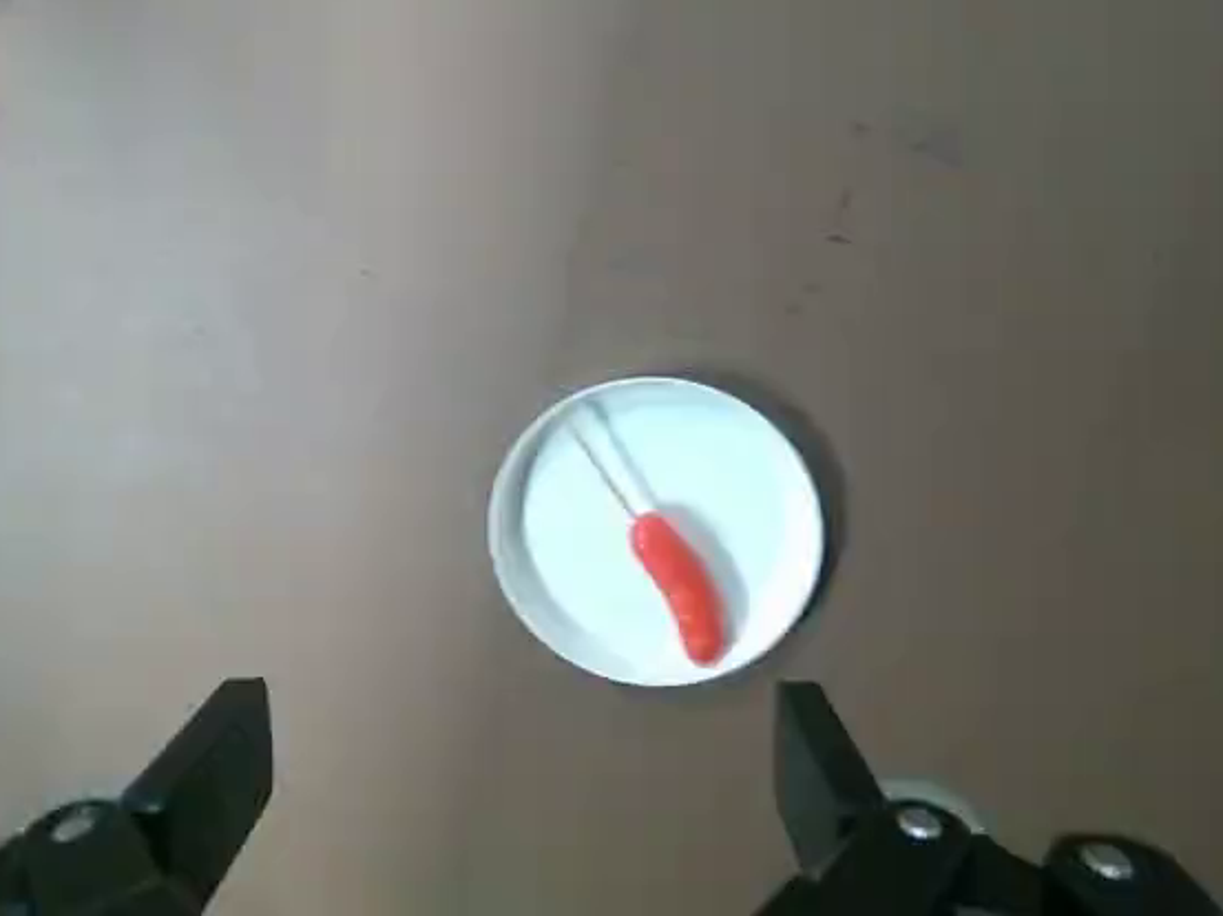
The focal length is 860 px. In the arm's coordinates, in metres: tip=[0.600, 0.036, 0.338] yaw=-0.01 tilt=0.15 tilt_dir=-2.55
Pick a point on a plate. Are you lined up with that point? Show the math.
Plate: pixel (702, 461)
Spot straight below the gripper: (634, 369)
Gap right in the image ≈ 0.037 m
Gap up in the image ≈ -0.050 m
Image right, in the arm's axes = (cos(yaw), sin(yaw)) = (cos(-0.01), sin(-0.01)) = (1.000, -0.010)
Image up, in the arm's axes = (-sin(yaw), cos(yaw)) = (0.010, 1.000)
Move = gap right · image right + gap up · image up = 0.037 · (1.000, -0.010) + (-0.050) · (0.010, 1.000) = (0.036, -0.050) m
Target = tip + move = (0.600, 0.036) + (0.036, -0.050) = (0.636, -0.014) m
Distance to move = √(0.036² + (-0.050)²) = 0.062 m
Lined up (within 0.02 m)? 0.062 ≥ 0.02, so no
